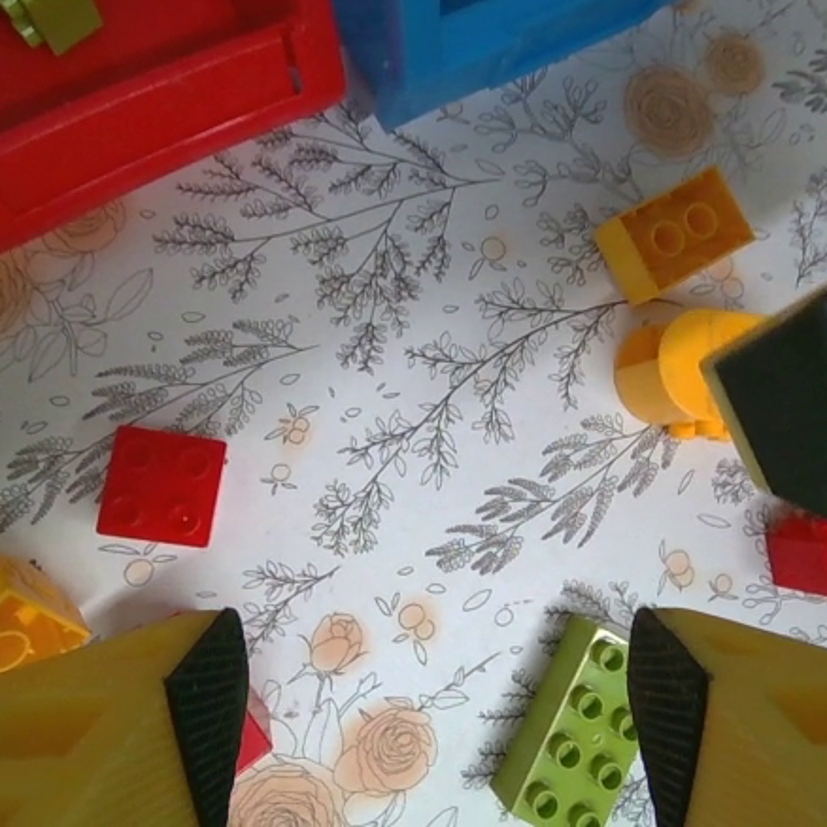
**From the camera's view, does the lime green brick at column 571, row 759 add to the count of things on the gripper's left side? Return JSON.**
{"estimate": "no"}

**Sweeping right in the camera image, does the gripper travel toward or away from the lime green brick at column 571, row 759? Return JSON.**
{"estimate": "toward"}

